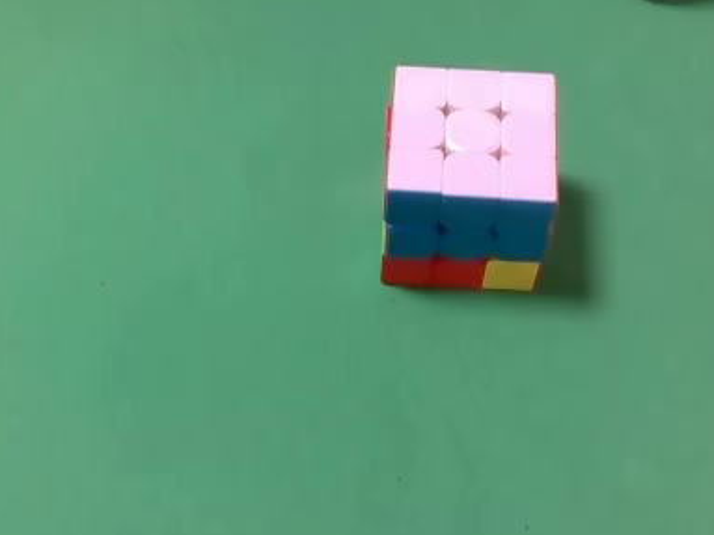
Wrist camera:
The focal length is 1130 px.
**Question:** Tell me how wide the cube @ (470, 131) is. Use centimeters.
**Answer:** 5.5 cm

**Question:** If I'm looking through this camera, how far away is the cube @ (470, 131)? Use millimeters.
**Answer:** 382 mm

